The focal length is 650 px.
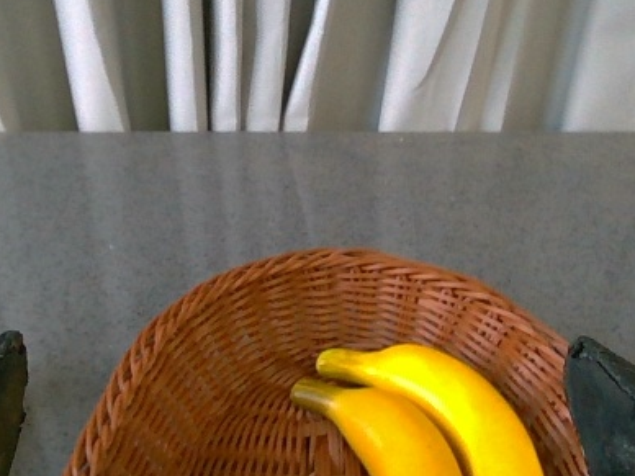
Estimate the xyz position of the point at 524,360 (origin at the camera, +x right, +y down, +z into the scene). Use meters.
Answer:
(0.106, 0.063, 0.355)

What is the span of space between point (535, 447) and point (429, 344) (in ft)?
0.260

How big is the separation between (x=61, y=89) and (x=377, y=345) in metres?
0.467

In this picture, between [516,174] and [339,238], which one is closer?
[339,238]

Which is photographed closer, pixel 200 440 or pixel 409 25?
pixel 200 440

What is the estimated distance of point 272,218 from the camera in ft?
1.801

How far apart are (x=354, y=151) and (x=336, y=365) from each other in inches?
12.74

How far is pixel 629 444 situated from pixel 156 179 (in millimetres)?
541

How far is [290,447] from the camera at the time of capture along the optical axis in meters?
0.348

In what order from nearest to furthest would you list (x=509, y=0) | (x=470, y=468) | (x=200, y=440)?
(x=470, y=468)
(x=200, y=440)
(x=509, y=0)

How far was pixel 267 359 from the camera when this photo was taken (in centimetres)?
39.5

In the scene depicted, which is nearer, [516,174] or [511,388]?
[511,388]

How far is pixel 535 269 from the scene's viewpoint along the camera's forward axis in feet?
1.675

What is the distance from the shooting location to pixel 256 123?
668 mm

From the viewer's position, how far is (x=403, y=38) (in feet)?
2.028

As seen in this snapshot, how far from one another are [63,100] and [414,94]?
37.3cm

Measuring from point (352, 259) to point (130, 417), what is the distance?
0.159 meters

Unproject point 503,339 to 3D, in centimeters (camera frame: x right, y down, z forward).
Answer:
(9.8, 5.4, 36.5)

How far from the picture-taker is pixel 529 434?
344 mm

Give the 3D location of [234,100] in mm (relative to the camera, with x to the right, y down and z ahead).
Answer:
(-84, -140, 651)

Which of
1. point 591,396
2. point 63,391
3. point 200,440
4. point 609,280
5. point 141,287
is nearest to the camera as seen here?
point 591,396

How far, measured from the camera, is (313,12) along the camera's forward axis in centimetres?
60.5

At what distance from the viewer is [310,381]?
1.182ft
